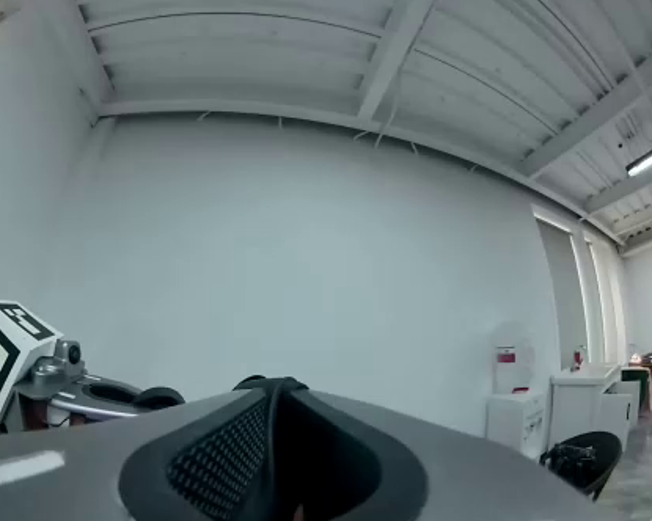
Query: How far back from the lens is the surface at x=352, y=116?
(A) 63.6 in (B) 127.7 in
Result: A
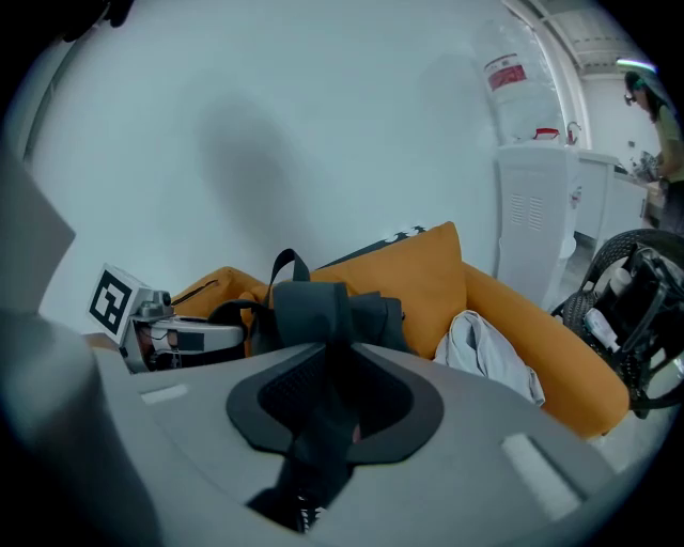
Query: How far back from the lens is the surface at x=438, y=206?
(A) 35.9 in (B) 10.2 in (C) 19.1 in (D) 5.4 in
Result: C
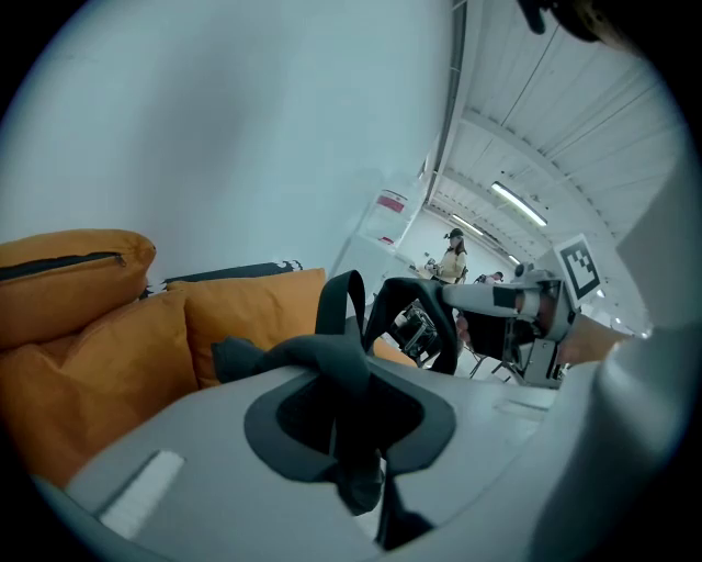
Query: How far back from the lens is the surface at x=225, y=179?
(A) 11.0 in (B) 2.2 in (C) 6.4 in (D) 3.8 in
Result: A
